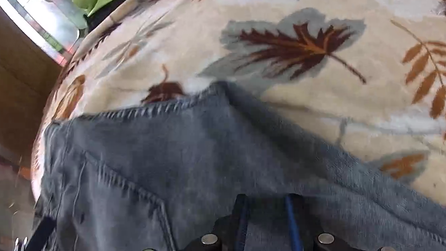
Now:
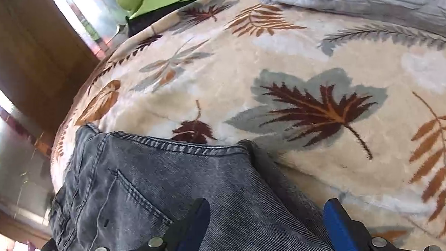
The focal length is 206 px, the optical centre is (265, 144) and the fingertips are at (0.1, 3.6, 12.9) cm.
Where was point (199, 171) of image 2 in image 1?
[173, 129]
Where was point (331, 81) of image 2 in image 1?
[304, 19]
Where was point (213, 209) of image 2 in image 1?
[198, 169]
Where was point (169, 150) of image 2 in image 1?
[137, 117]
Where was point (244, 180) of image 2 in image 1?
[226, 124]
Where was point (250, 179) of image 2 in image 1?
[232, 121]
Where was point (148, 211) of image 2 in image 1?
[122, 187]
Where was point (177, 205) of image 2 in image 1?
[153, 172]
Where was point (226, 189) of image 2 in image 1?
[208, 141]
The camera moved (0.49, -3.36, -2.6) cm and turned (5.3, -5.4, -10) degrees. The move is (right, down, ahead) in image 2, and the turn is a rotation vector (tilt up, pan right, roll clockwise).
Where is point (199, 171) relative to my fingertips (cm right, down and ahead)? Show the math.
In image 1: (173, 129)
Lens distortion: too large to triangulate
Depth by eye ≈ 18.2 cm
Right of the camera ≈ -6.1 cm
Down from the camera ≈ 2.4 cm
From the fingertips = (right, down, depth) - fingertips = (-6.1, 2.4, 18.2) - (0.1, 3.6, 12.9) = (-6.2, -1.2, 5.3) cm
Between the fingers? no
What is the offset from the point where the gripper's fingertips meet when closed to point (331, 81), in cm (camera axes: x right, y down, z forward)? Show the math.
In image 1: (304, 19)
Lens distortion: too large to triangulate
Depth by eye ≈ 22.3 cm
Right of the camera ≈ 7.7 cm
Down from the camera ≈ -7.3 cm
From the fingertips = (right, down, depth) - fingertips = (7.7, -7.3, 22.3) - (0.1, 3.6, 12.9) = (7.6, -10.9, 9.4) cm
Between the fingers? no
